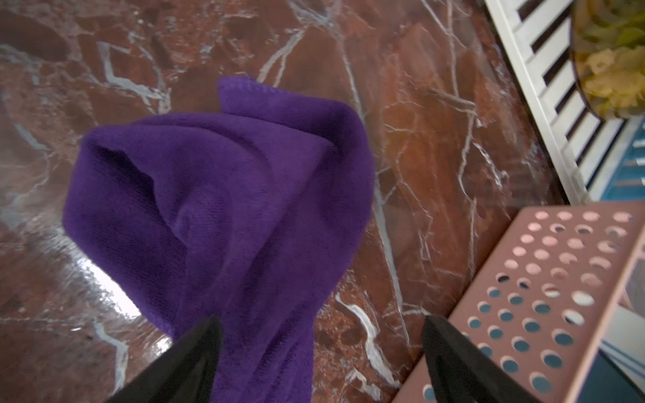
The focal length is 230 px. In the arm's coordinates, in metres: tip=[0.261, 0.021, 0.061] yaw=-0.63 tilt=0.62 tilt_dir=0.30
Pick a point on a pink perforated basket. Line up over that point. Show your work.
Pink perforated basket: at (545, 289)
Going straight down, the gripper lands at: (289, 286)
Error right in the picture ~ 0.172 m
Error up in the picture ~ -0.008 m
Picture right, in the arm's axes = (cos(yaw), sin(yaw)) = (cos(-0.63), sin(-0.63)) = (0.808, -0.589)
Picture up, in the arm's axes = (-sin(yaw), cos(yaw)) = (0.589, 0.808)
Move = error right * picture right + error up * picture up = 0.172 * (0.808, -0.589) + (-0.008) * (0.589, 0.808) = (0.134, -0.108) m
New position = tip + move = (0.261, 0.021) + (0.134, -0.108) = (0.395, -0.087) m
Distance to move = sqrt(0.134**2 + (-0.108)**2) = 0.172 m
Already lined up (within 0.02 m)? 0.172 >= 0.02, so no
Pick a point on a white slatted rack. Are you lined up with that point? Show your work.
White slatted rack: at (545, 91)
Going straight down, the gripper lands at: (289, 286)
Error right in the picture ~ 0.247 m
Error up in the picture ~ 0.150 m
Picture right, in the arm's axes = (cos(yaw), sin(yaw)) = (cos(-0.63), sin(-0.63)) = (0.808, -0.589)
Picture up, in the arm's axes = (-sin(yaw), cos(yaw)) = (0.589, 0.808)
Move = error right * picture right + error up * picture up = 0.247 * (0.808, -0.589) + 0.150 * (0.589, 0.808) = (0.288, -0.024) m
New position = tip + move = (0.261, 0.021) + (0.288, -0.024) = (0.549, -0.003) m
Distance to move = sqrt(0.288**2 + (-0.024)**2) = 0.289 m
Lined up (within 0.02 m)? 0.289 >= 0.02, so no
